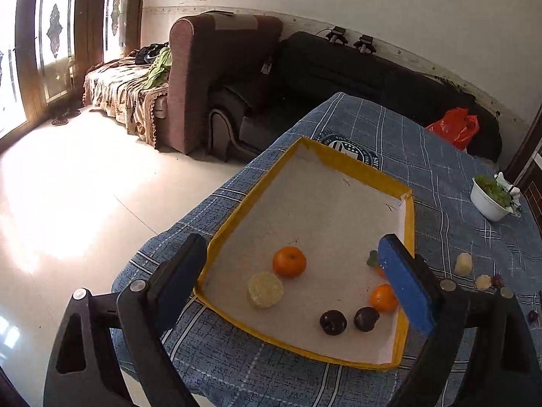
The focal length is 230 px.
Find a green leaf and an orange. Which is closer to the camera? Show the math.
Green leaf: at (371, 257), depth ≈ 29.8 cm
Orange: at (289, 261), depth ≈ 24.0 cm
Comparison: 24.0 < 29.8
Closer to the camera: orange
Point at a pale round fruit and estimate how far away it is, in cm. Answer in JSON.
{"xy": [266, 289], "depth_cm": 20.6}
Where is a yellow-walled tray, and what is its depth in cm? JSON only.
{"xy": [406, 219], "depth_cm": 34.8}
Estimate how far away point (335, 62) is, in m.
1.49
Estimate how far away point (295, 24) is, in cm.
167.4
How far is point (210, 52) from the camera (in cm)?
115.4
